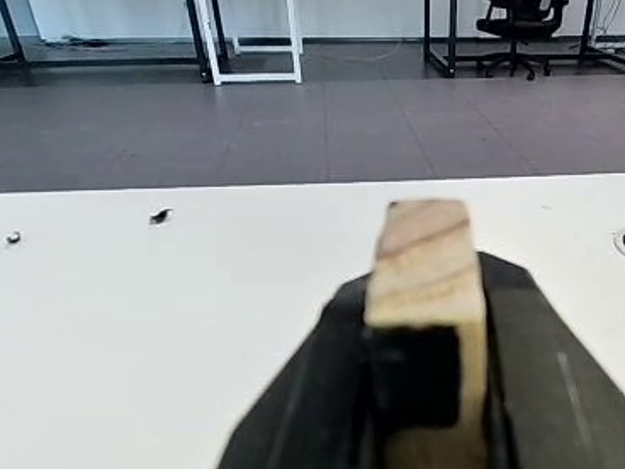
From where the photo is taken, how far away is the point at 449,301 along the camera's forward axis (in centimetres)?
6.0

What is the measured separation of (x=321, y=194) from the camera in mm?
404

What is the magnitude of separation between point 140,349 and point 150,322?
0.069 ft

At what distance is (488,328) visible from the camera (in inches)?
2.63

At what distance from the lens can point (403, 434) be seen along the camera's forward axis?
0.206 ft

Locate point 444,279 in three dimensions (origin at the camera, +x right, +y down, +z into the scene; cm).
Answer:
(1.7, 0.6, 6.4)

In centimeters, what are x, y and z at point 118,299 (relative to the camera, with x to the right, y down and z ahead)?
(-10.8, 3.8, 31.2)

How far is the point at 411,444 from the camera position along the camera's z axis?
0.207 ft

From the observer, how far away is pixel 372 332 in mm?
60

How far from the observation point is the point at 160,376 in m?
0.256

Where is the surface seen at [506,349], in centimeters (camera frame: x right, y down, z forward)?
(2.4, 1.4, 6.1)

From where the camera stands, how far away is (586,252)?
12.00 inches

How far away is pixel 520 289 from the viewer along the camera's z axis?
7.1 centimetres
